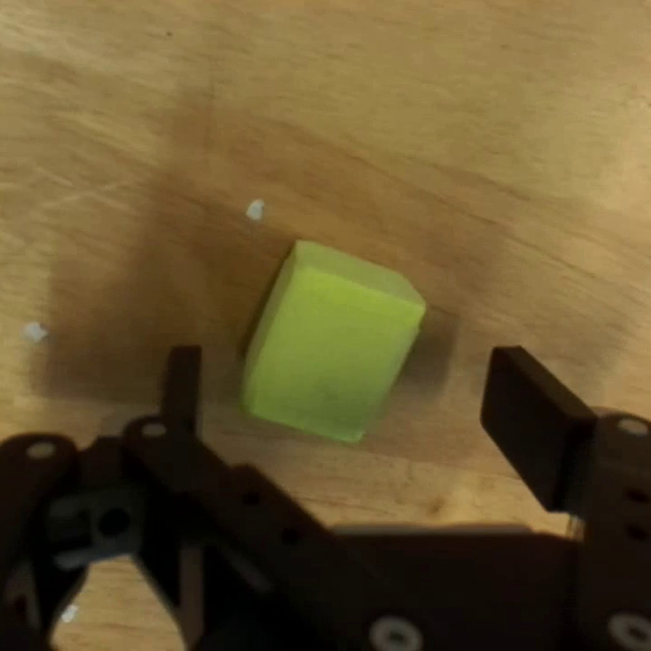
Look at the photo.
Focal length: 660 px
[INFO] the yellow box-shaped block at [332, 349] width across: 3.4 cm
